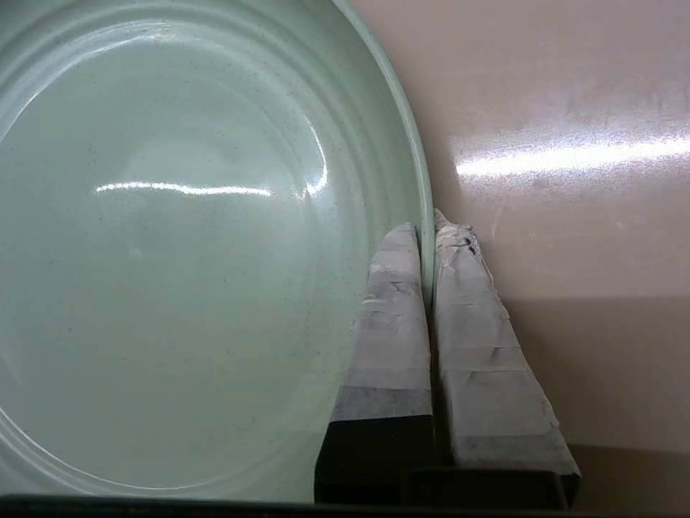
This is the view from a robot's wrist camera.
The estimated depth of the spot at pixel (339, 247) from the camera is 16 cm.
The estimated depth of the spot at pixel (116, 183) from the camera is 19 cm.
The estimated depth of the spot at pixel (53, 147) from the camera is 19 cm.
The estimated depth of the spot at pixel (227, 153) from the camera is 18 cm.
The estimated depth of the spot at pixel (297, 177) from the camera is 17 cm.
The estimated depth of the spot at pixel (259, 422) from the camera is 17 cm.
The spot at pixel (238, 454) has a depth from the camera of 17 cm.
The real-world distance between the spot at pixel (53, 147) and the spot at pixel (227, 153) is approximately 7 cm.
